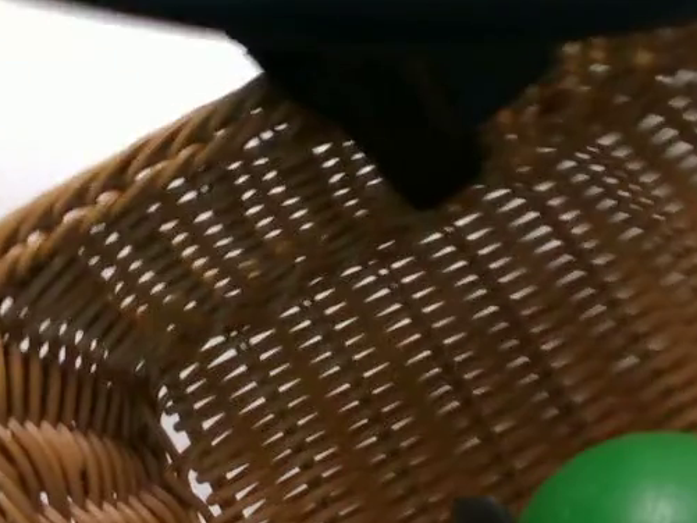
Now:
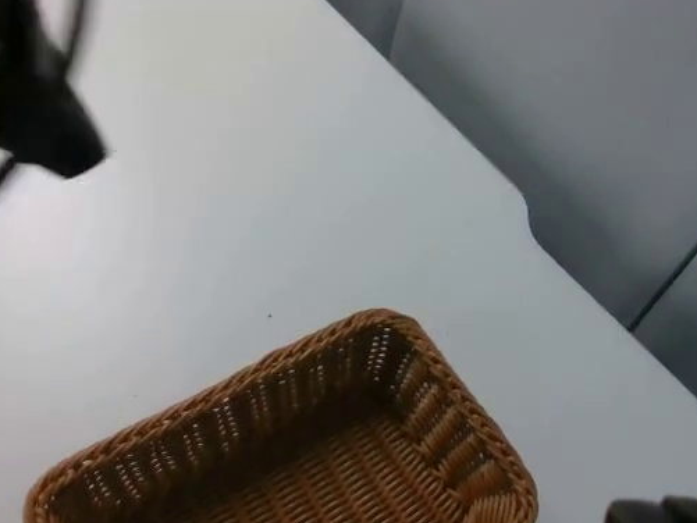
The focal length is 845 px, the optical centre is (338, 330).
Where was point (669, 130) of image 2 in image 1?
out of view
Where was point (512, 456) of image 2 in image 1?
out of view
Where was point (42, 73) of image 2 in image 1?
moved
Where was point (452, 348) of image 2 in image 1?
out of view
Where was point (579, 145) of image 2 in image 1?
out of view
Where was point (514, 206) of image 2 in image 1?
out of view
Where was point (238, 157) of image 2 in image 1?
out of view
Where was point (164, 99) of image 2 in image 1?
out of view
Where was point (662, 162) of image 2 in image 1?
out of view
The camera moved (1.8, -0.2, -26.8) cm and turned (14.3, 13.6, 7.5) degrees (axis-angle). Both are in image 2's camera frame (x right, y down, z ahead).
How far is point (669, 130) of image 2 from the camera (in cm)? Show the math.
Match in image 1: out of view, so can't triangulate
Depth: about 67.3 cm
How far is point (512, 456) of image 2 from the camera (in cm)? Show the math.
Match in image 1: out of view, so can't triangulate
Depth: about 56.9 cm
